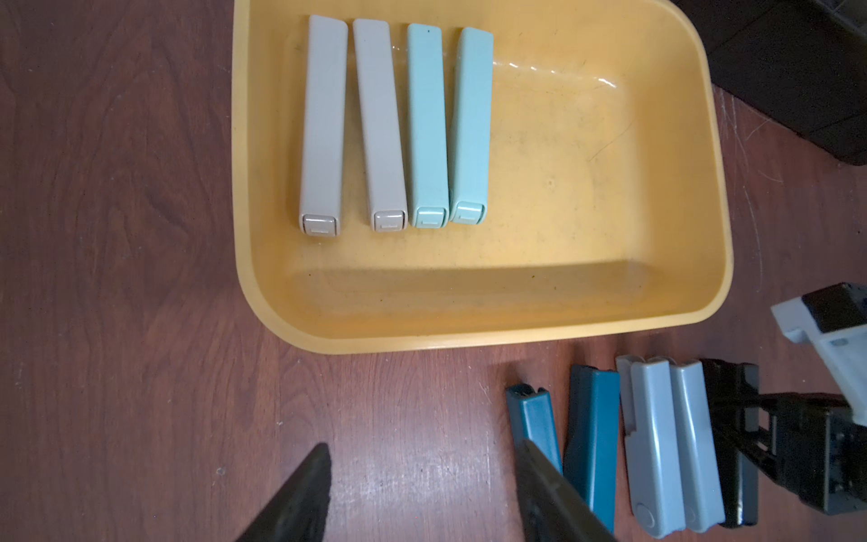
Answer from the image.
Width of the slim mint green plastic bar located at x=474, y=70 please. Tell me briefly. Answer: Close to 3.0 cm.
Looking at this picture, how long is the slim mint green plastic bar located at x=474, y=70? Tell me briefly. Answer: Around 14.7 cm, longest side.
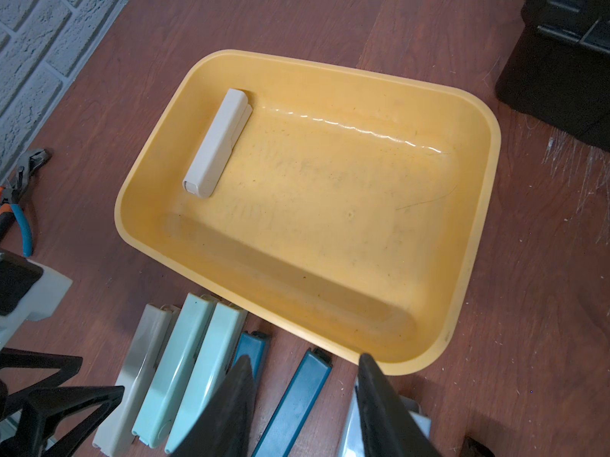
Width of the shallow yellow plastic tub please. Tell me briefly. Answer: Close to 35.3 cm.
